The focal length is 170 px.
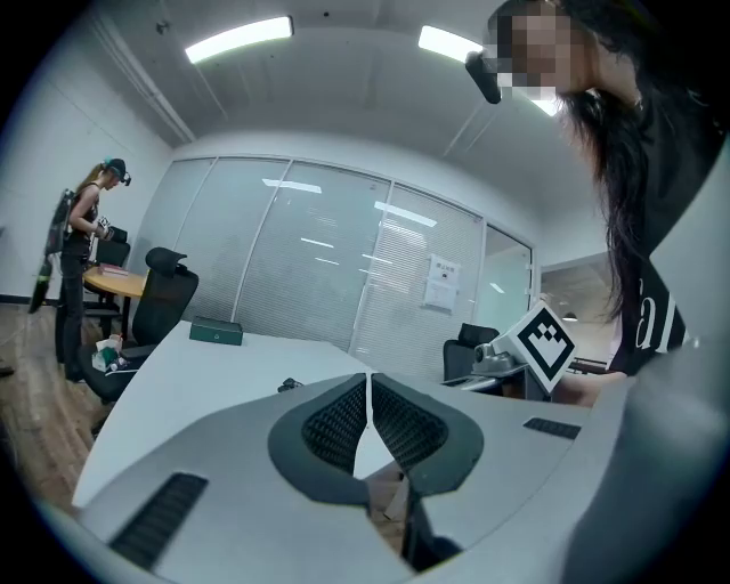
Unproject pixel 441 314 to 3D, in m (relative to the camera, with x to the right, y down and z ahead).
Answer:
(0.685, 0.210, 1.476)

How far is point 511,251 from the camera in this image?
5.538 feet

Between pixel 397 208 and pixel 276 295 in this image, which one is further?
pixel 397 208

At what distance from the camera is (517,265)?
5.545 feet

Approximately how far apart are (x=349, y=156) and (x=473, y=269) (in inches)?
67.62

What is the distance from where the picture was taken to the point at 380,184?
59.94 inches

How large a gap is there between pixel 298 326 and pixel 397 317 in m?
0.832

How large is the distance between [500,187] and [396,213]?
1.592m

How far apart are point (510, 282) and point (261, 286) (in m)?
2.575

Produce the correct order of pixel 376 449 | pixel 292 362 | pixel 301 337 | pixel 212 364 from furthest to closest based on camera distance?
pixel 301 337 → pixel 292 362 → pixel 212 364 → pixel 376 449

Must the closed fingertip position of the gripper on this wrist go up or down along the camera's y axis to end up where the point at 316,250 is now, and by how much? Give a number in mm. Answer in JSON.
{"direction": "up", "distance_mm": 401}

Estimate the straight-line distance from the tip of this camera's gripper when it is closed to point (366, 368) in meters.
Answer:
0.878

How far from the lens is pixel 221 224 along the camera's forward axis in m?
1.325

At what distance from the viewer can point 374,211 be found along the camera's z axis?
1.492 metres

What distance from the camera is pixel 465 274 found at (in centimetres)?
153.5

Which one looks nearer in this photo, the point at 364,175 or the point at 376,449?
the point at 376,449

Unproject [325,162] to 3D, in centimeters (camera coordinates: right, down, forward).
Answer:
(-40.4, -128.5, 146.2)

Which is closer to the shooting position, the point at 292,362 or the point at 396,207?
the point at 292,362

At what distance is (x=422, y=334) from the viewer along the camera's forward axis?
1443mm

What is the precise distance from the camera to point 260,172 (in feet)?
4.613

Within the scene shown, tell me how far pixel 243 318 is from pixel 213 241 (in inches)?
32.50

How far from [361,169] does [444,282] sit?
4.449ft

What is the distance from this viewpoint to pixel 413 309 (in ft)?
4.766

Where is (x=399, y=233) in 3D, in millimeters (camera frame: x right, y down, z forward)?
(303, -524, 1497)

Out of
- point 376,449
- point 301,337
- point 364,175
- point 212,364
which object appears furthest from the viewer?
point 364,175

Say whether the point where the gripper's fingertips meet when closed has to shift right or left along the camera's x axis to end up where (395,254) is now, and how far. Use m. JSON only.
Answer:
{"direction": "right", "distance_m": 0.246}

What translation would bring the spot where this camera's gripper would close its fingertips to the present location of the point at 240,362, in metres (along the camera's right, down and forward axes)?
(-0.495, 0.222, 0.441)
